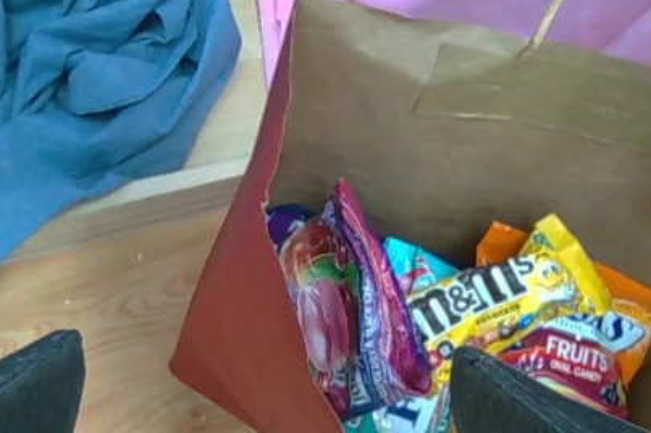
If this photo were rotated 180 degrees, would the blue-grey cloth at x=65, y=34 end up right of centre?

yes

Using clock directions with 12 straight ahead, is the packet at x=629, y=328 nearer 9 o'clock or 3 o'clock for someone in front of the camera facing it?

9 o'clock

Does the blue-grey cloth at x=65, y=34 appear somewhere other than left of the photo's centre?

no

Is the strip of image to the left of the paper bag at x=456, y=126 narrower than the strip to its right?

no

